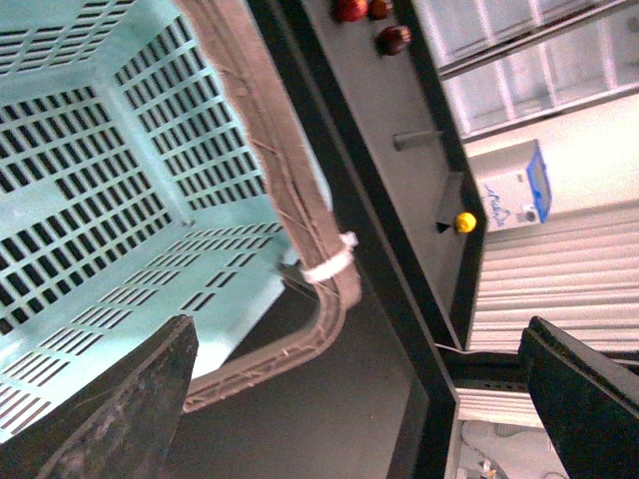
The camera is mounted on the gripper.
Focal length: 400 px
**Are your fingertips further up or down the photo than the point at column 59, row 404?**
Up.

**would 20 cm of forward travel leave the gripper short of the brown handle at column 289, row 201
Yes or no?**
No.

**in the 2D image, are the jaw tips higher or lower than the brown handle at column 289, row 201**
Lower.

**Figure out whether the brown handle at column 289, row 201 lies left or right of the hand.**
Left.

